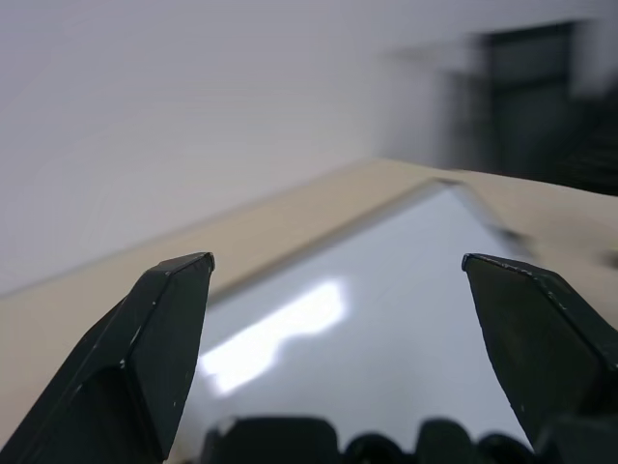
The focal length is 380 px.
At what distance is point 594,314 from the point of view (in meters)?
0.067

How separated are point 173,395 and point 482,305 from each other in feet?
0.243

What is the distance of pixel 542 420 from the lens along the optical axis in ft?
0.232

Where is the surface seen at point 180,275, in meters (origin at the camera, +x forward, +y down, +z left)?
(0.079, 0.009, 0.027)

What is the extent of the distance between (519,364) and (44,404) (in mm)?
85

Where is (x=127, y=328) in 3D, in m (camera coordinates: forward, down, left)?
(0.063, 0.016, 0.030)

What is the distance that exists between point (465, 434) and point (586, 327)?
29 millimetres

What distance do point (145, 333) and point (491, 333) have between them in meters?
0.076

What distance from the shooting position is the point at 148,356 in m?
0.063

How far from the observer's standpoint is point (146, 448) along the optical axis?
0.217ft

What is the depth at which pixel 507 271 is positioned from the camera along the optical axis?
8.4 centimetres

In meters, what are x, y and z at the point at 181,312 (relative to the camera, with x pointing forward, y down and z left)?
(0.078, 0.016, 0.026)

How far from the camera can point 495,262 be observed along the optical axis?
9.0 centimetres

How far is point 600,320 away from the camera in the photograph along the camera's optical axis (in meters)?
0.066

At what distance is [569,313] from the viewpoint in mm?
67

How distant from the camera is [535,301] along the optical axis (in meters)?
0.074
